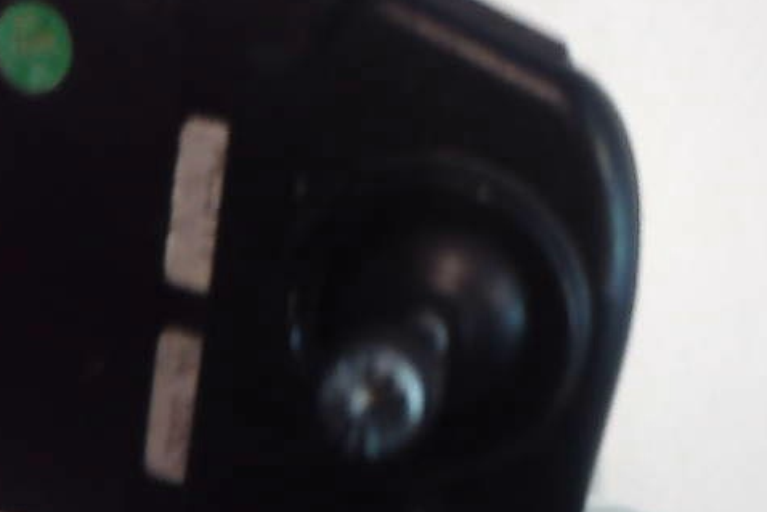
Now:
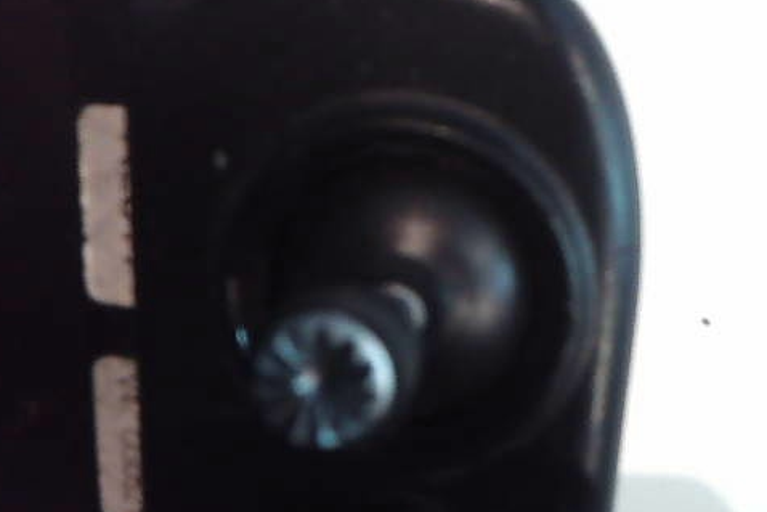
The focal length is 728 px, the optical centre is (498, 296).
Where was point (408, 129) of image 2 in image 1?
moved
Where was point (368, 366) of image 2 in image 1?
moved
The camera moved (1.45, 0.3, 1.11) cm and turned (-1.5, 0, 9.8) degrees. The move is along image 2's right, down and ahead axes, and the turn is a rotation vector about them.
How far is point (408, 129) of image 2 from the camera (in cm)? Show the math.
In image 1: it moved, so can't triangulate
Depth by eye ≈ 6.4 cm
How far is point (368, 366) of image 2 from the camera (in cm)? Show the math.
In image 1: it moved, so can't triangulate
Depth by eye ≈ 6.1 cm
